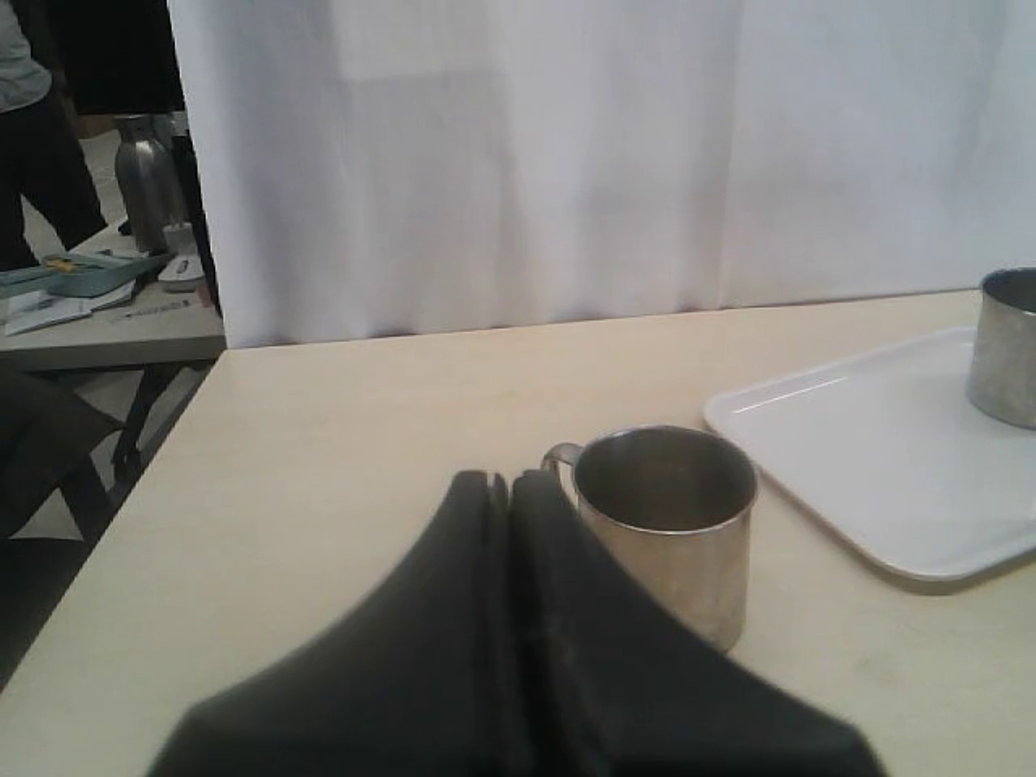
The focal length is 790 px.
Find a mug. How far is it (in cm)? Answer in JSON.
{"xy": [1001, 381], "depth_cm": 49.7}
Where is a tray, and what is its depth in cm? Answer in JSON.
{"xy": [876, 437], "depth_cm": 49.8}
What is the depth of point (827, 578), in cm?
39.6
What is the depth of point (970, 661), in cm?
34.7
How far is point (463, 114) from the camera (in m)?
0.598
